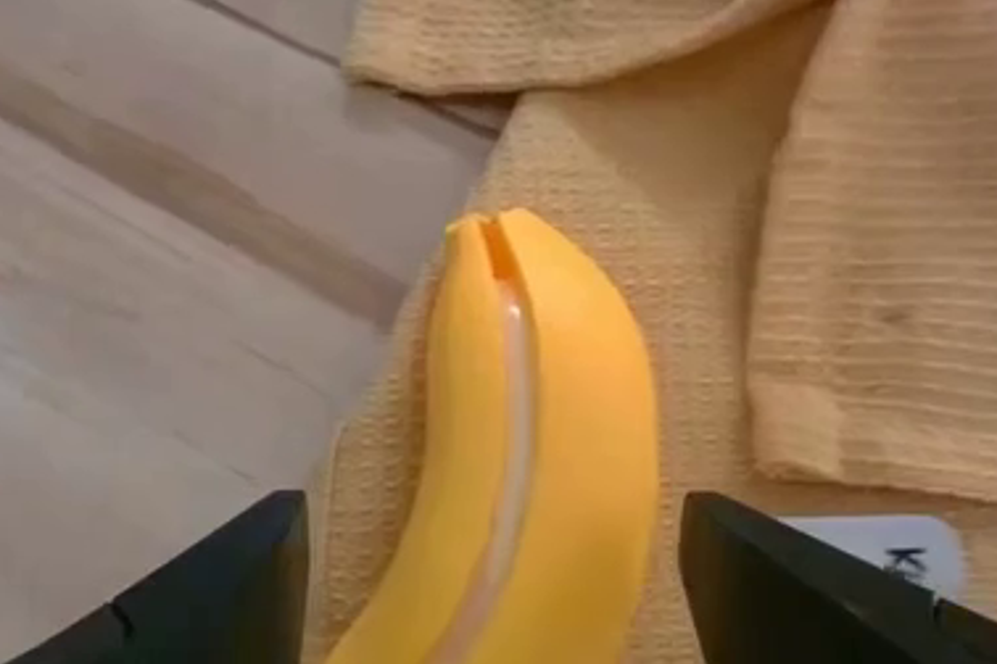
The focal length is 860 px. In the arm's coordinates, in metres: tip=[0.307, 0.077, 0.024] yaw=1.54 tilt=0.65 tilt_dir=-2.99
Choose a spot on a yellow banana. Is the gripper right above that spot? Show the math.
Yellow banana: at (491, 530)
Where the gripper would land: (520, 536)
Error right in the picture ≈ -0.004 m
Error up in the picture ≈ 0.001 m
Picture right, in the arm's axes = (cos(yaw), sin(yaw)) = (cos(1.54), sin(1.54)) = (0.031, 1.000)
Picture up, in the arm's axes = (-sin(yaw), cos(yaw)) = (-1.000, 0.031)
Move = error right × picture right + error up × picture up = -0.004 × (0.031, 1.000) + 0.001 × (-1.000, 0.031) = (-0.001, -0.004) m
Target = tip + move = (0.307, 0.077) + (-0.001, -0.004) = (0.306, 0.073) m
Distance to move = √((-0.001)² + (-0.004)²) = 0.004 m
Lined up (within 0.02 m)? 0.004 < 0.02, so yes
